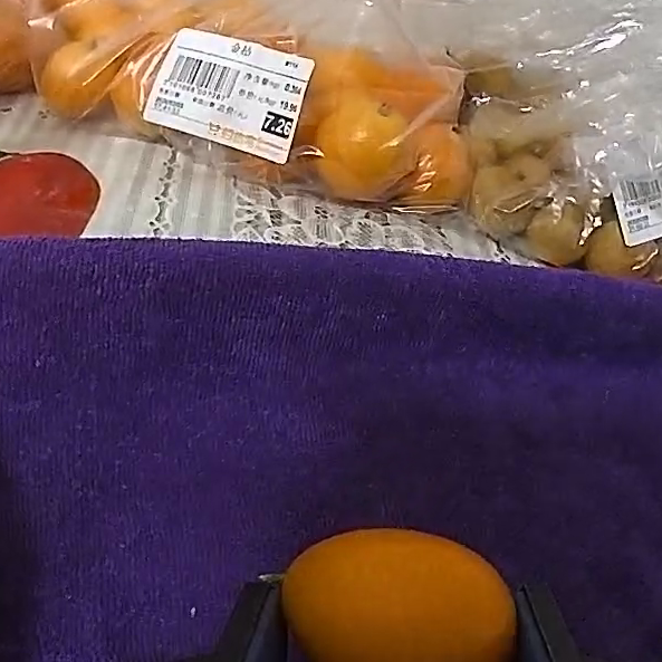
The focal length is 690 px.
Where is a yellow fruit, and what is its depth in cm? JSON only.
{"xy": [404, 617], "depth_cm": 10.3}
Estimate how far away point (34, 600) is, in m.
0.12
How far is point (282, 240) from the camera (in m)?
0.21
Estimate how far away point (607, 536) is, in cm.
18.1
